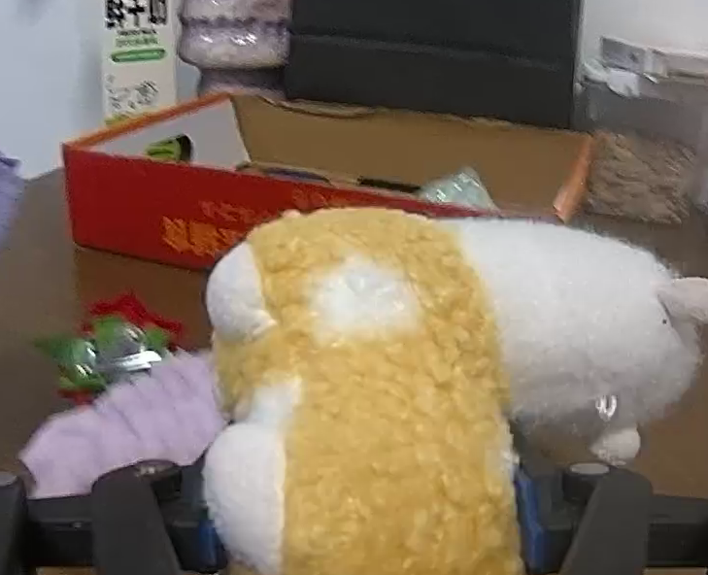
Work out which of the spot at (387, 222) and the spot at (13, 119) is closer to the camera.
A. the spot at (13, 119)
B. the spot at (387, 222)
B
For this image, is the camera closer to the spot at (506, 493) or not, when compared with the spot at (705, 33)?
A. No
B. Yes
B
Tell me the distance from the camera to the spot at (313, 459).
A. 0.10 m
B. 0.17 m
A
